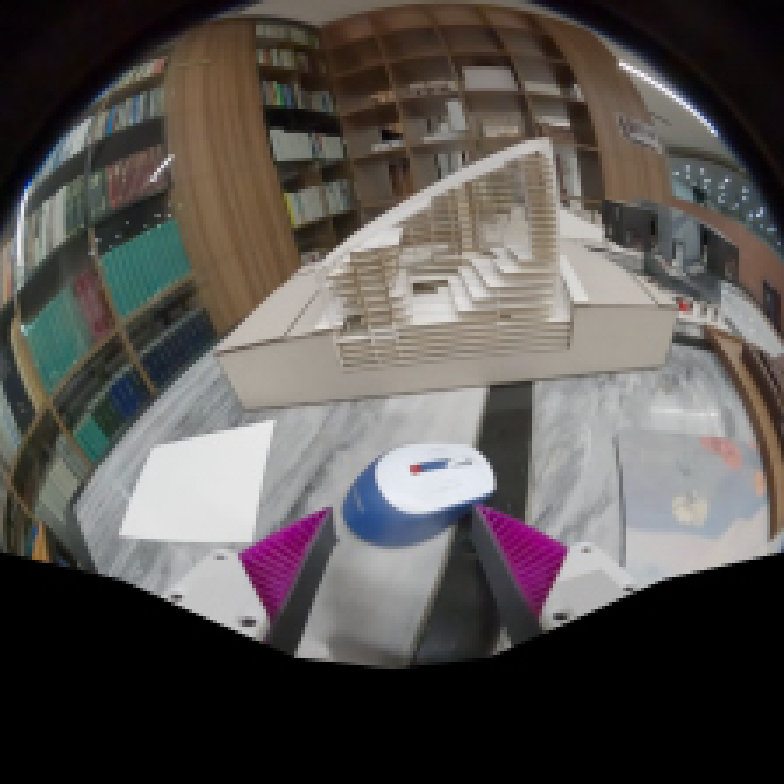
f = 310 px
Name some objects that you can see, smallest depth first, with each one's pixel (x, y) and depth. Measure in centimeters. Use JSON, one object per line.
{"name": "blue and white mouse", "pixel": [414, 491], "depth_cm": 18.8}
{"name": "white paper sheet", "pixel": [208, 488], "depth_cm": 25.7}
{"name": "wooden architectural model", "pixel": [481, 274], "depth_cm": 27.5}
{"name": "teal book", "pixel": [159, 250], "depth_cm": 92.0}
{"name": "teal book", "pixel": [162, 250], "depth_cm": 93.6}
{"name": "teal book", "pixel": [183, 264], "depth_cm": 105.5}

